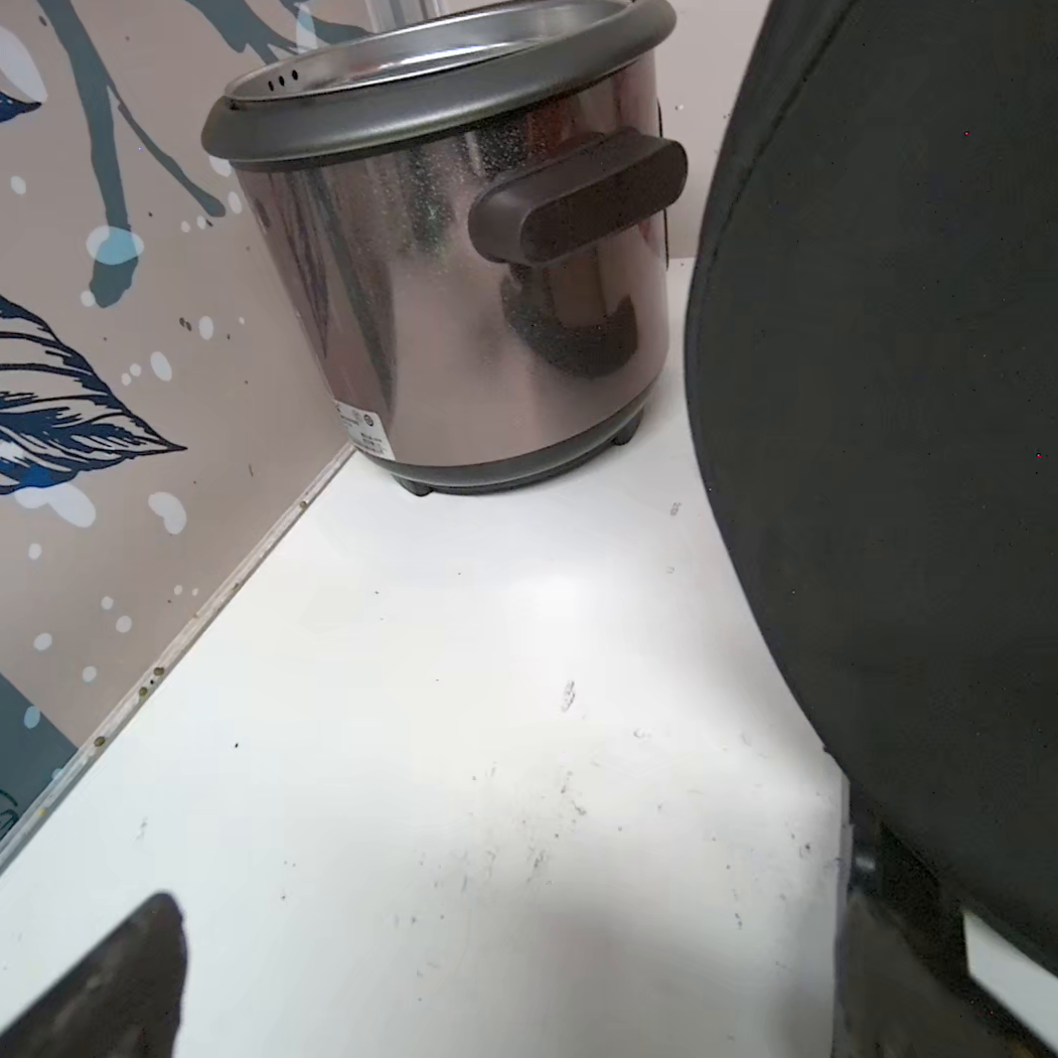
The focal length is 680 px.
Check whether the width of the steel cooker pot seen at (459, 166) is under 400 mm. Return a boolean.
true

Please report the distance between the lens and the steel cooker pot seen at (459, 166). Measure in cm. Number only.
24

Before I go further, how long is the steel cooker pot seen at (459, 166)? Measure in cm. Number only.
24

